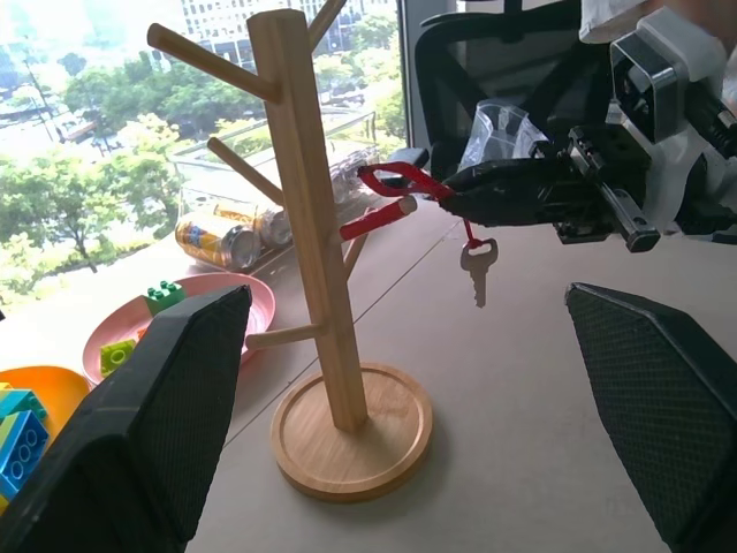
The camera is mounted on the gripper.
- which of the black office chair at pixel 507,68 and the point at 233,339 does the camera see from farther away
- the black office chair at pixel 507,68
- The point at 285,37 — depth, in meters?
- 0.219 m
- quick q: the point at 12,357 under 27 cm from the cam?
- no
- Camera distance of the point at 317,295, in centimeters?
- 30.2 cm
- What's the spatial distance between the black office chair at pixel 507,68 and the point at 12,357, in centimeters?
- 109.8 cm
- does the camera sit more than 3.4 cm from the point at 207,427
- yes
